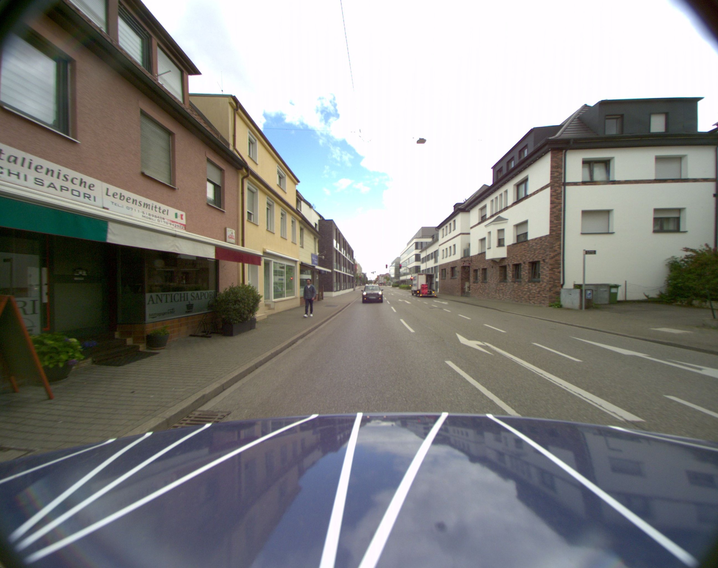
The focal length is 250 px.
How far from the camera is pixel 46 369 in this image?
11.7 feet

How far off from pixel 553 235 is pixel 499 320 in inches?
297

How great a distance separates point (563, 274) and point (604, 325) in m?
6.37

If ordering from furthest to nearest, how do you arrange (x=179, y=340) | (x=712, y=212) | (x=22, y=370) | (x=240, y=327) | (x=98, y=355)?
(x=712, y=212), (x=240, y=327), (x=179, y=340), (x=98, y=355), (x=22, y=370)

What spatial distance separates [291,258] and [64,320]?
10.2 m

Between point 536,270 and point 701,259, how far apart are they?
659 centimetres

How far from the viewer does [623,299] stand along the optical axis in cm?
1392

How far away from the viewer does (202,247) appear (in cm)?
536

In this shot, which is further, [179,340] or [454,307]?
[454,307]

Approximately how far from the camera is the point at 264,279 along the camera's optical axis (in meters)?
13.3

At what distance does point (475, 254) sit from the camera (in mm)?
24894

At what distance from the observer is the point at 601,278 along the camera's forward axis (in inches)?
564

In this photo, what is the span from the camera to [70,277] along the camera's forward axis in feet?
15.7

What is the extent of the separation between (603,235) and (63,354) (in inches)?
840

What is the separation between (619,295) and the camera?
46.9 feet

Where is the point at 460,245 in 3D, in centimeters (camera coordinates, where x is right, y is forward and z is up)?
(1154, 2901, 475)

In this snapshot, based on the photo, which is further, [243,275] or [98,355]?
[243,275]

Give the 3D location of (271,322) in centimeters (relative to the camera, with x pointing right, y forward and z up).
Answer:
(-364, 1028, -147)

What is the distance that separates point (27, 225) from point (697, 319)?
661 inches

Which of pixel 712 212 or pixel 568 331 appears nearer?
pixel 568 331

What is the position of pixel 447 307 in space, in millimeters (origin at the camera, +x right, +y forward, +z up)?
(5569, 16108, -1352)

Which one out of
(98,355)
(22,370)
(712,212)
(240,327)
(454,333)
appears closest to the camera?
(22,370)

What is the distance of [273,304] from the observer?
12.2 metres
